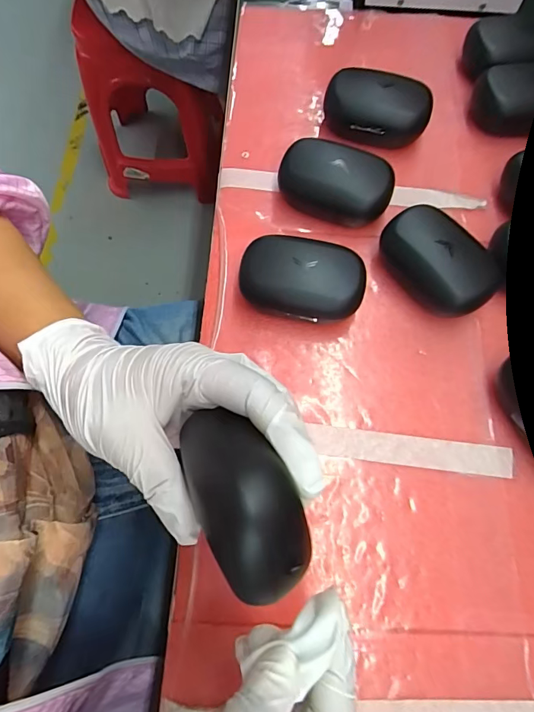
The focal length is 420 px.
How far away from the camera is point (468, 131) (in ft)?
1.206

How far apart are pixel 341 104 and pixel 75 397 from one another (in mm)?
302

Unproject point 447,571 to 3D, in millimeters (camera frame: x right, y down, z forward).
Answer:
(108, 128, 249)

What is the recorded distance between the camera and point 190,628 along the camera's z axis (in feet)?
0.786

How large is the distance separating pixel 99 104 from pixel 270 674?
1.245 metres

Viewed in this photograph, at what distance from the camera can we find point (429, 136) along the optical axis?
0.364m

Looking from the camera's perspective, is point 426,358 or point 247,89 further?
point 247,89

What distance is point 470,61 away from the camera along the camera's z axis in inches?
14.92

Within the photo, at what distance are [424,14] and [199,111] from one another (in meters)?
0.723

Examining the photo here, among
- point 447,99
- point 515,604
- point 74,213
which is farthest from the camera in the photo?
point 74,213

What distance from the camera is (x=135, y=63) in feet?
2.965

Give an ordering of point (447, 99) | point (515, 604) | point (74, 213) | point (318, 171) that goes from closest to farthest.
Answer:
1. point (515, 604)
2. point (318, 171)
3. point (447, 99)
4. point (74, 213)

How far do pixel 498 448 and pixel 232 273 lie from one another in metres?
0.219

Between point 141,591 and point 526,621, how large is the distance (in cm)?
27.4

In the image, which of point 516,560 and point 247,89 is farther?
point 247,89

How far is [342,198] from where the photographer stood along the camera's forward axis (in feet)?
1.017

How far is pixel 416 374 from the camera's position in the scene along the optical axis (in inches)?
11.45

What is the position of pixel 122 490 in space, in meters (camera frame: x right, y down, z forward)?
(-0.109, 0.102, 0.316)

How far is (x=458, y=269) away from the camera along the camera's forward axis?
0.915 ft

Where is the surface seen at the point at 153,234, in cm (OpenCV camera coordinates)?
(-35.0, -37.7, 129.3)

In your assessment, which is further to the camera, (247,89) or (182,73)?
(182,73)

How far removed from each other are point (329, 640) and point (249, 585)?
42 mm

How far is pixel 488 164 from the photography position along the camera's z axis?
35.6 centimetres
